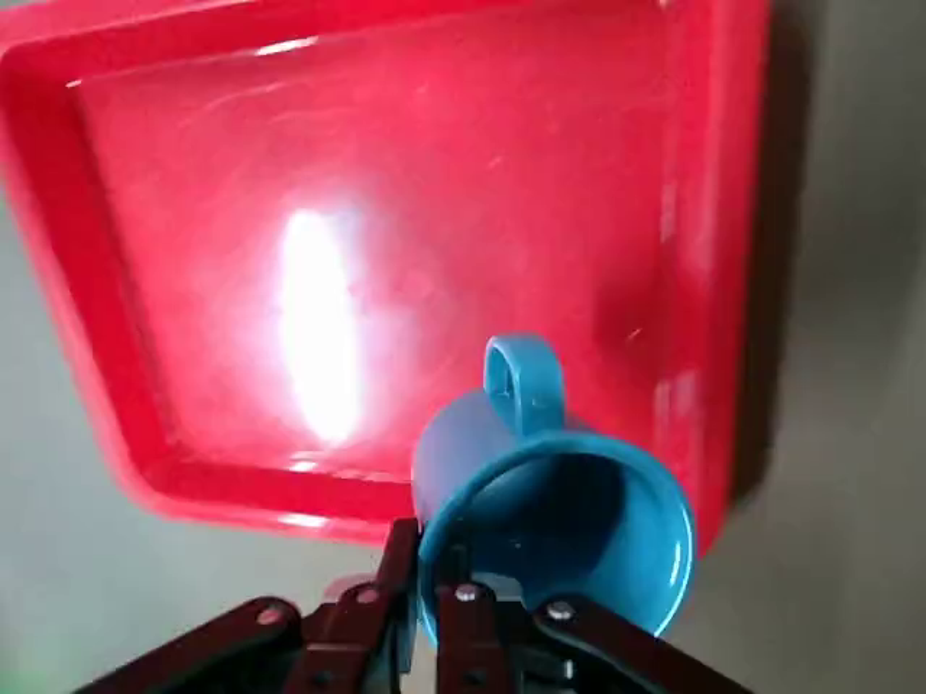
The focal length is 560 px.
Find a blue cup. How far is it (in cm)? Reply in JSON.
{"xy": [560, 506], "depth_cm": 19.2}
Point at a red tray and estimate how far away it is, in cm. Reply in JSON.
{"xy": [287, 206], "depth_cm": 26.7}
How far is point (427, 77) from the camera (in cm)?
22.8
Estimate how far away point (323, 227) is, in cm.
26.6
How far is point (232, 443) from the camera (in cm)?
33.4
